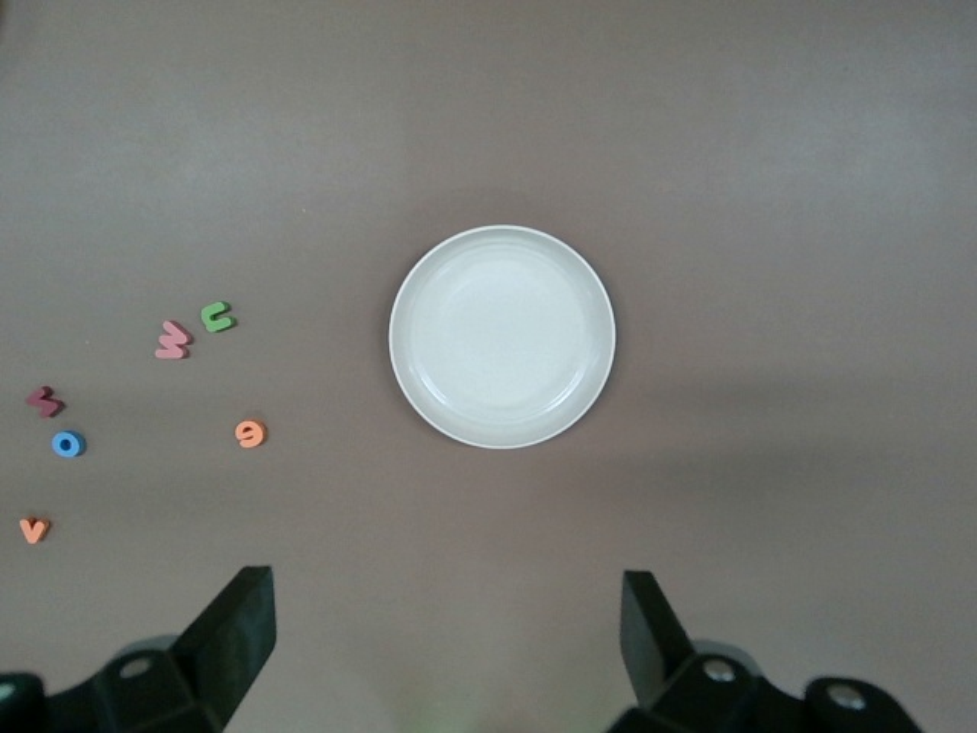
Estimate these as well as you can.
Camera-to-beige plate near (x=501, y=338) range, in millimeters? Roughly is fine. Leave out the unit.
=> 538
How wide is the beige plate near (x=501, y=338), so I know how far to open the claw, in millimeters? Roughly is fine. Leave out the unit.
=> 200
